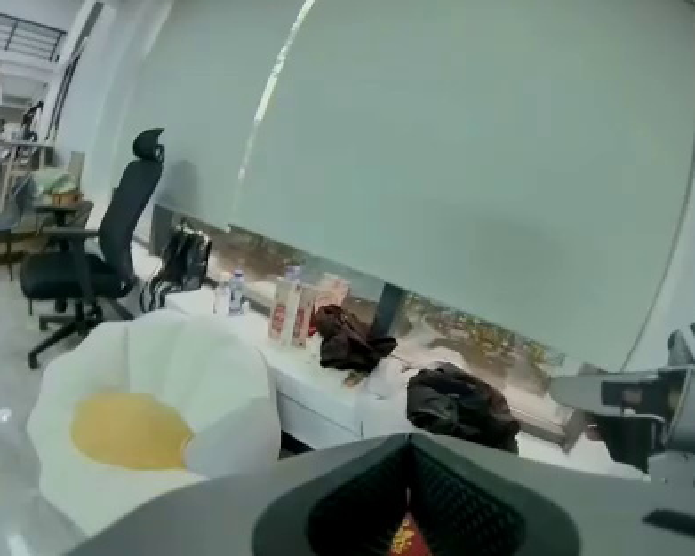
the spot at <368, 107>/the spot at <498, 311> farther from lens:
The spot at <368, 107>
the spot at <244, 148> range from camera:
1224 millimetres
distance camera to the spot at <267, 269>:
1477 millimetres
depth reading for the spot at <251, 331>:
1178 millimetres
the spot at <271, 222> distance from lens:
1174 millimetres
